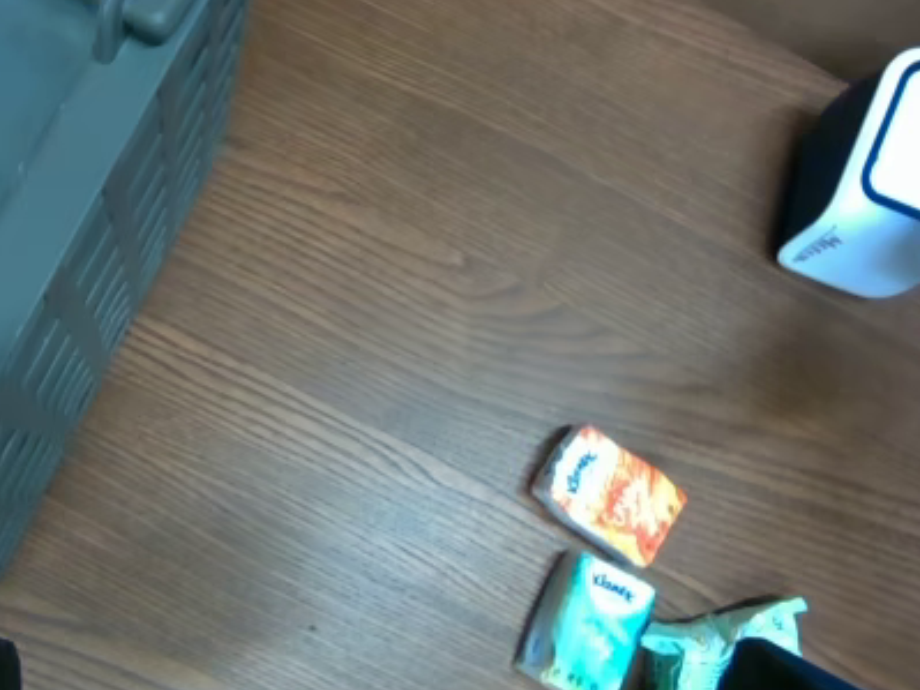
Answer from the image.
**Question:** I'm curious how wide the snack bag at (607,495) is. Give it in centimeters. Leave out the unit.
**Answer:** 5.4

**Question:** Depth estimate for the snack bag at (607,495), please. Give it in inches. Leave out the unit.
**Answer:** 16.6

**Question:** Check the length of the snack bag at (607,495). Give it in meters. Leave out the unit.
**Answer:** 0.077

